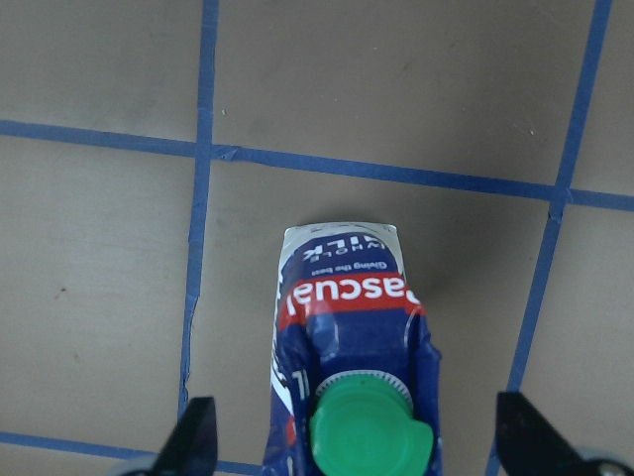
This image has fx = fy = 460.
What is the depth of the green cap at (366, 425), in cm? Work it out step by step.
Actual span ≈ 3.4 cm
Opposite edges: (310, 425), (427, 425)
Apparent span = 427 - 310 = 117 px
Distance = focal length * actual span / apparent span = 460 * 3.4 / 117 = 13.4 cm
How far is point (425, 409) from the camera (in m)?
0.14
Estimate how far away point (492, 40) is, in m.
0.29
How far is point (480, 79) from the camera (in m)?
0.29
